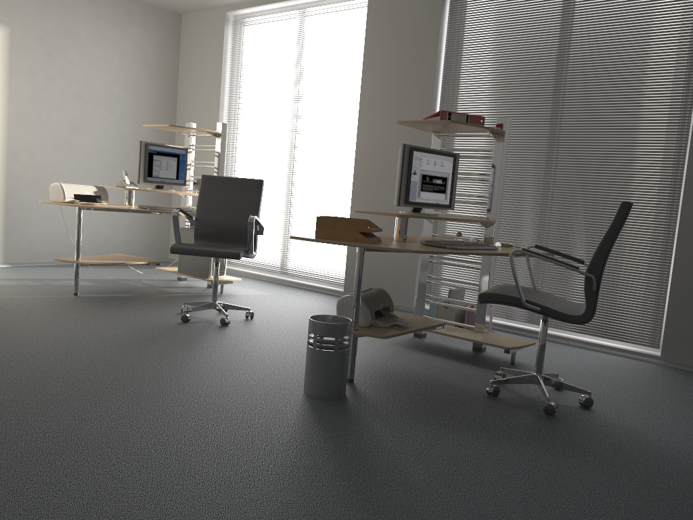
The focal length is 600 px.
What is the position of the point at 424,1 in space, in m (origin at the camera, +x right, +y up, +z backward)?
(0.68, 2.24, -5.20)

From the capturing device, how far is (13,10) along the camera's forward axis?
18.9 feet

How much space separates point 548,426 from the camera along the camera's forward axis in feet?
8.97

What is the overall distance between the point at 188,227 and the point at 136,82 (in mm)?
2096

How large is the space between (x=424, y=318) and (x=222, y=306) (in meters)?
1.62

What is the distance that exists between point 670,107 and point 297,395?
10.7 feet

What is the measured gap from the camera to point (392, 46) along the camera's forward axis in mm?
5418

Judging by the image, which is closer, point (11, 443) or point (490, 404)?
point (11, 443)

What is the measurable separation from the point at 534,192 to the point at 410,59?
165 centimetres

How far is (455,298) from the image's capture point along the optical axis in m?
4.79

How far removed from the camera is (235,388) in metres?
2.89

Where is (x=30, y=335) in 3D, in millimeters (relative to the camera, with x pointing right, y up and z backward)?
(-1859, -443, -3527)

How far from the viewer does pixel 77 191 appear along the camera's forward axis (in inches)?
192

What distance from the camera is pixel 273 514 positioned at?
1.79 m

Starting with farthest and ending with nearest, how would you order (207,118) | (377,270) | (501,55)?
(207,118) > (377,270) > (501,55)

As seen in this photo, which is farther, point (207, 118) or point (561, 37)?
point (207, 118)

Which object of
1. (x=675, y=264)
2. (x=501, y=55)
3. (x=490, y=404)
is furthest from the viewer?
(x=501, y=55)

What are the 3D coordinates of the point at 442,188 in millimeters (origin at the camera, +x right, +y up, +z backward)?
(615, 458, -3852)

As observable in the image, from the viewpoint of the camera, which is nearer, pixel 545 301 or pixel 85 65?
pixel 545 301

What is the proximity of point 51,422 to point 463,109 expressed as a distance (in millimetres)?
3984

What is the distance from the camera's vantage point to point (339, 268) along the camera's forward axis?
5.95 metres

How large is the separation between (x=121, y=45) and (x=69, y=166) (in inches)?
59.0

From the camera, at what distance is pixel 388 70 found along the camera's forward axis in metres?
5.46
